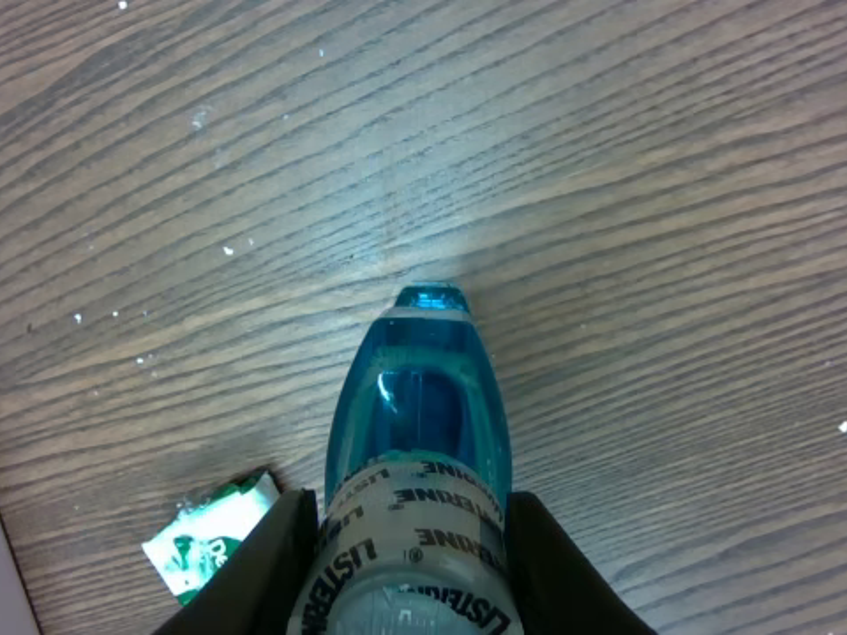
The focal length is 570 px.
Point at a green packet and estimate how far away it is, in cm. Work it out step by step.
Pixel: (189, 549)
Endpoints: (162, 576), (267, 471)
Apparent size = √((267 - 162)² + (576 - 471)²) = 148 px
Physical size ≈ 5.8 cm
Depth = focal length × physical size / apparent size = 570 × 5.8 / 148 = 22.3 cm
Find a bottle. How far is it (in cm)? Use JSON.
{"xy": [408, 565], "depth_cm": 6.9}
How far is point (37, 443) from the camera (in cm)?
26.0
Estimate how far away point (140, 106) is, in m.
0.239
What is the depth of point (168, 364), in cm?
25.1
